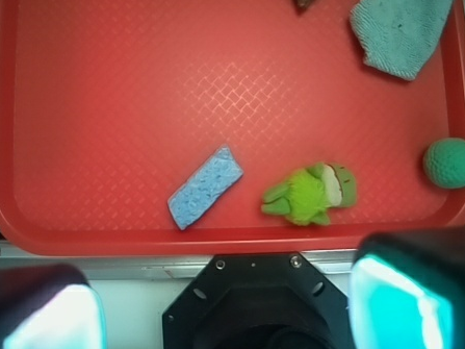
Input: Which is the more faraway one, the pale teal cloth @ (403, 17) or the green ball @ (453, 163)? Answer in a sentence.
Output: Between the green ball @ (453, 163) and the pale teal cloth @ (403, 17), the one that lies farther from the camera is the pale teal cloth.
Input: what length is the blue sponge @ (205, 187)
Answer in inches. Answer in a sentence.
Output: The maximum extent of the blue sponge @ (205, 187) is roughly 2.7 inches.
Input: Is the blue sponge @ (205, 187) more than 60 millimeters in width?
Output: no
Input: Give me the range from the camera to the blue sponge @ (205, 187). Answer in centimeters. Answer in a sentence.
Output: From the viewpoint of this photo, the blue sponge @ (205, 187) is 26.8 centimeters away.
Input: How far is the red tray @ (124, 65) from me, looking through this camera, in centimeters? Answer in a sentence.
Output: The red tray @ (124, 65) lies at roughly 29.0 centimeters from the camera.
